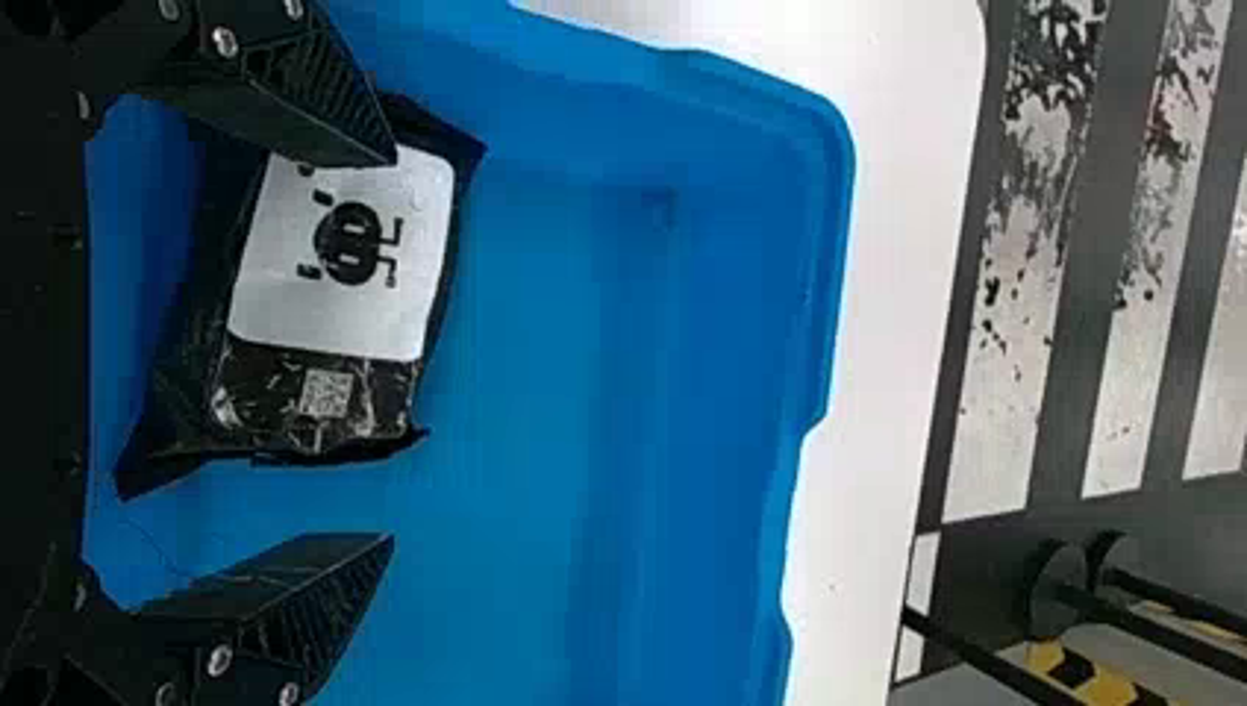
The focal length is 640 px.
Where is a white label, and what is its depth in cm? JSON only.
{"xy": [339, 275], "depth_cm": 18.6}
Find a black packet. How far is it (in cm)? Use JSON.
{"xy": [277, 404], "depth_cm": 17.9}
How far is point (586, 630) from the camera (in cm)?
29.4
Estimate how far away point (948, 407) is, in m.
1.660
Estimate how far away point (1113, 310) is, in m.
2.003
